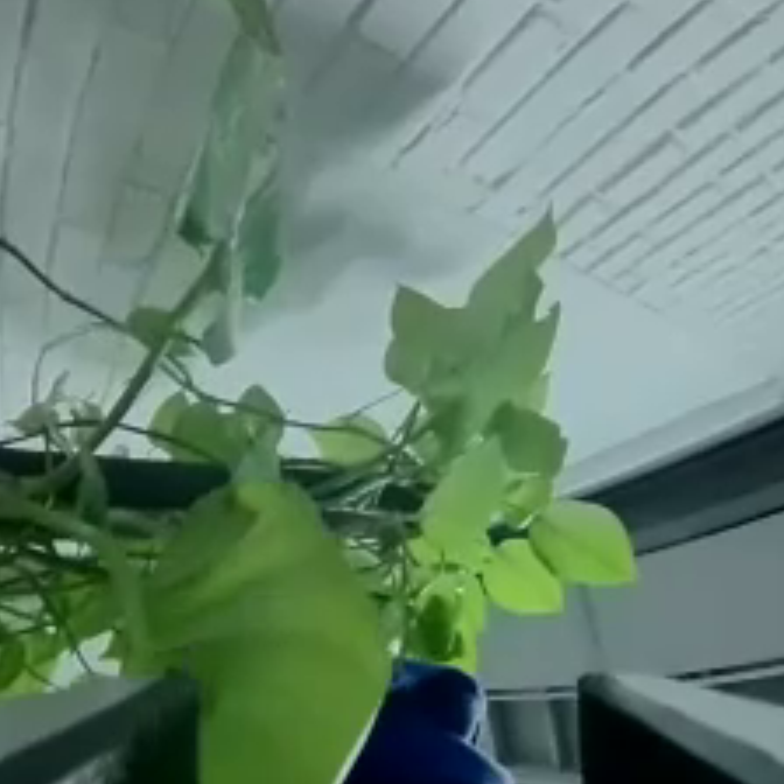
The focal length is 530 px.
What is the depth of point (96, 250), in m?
0.609
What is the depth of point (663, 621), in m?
2.106
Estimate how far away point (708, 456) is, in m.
2.363
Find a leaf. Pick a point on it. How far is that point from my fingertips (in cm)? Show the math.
Where the fingertips would meet: at (435, 670), depth ≈ 11.0 cm
Leaf: at (582, 540), depth ≈ 69.1 cm
Ahead = object depth − fingertip depth = 69.1 − 11.0 = 58.1 cm
Right of the fingertips ≈ 24.2 cm
Down from the fingertips ≈ 10.1 cm
Distance = √(ahead² + right² + down²) = √(58.1² + 24.2² + 10.1²) = 63.7 cm
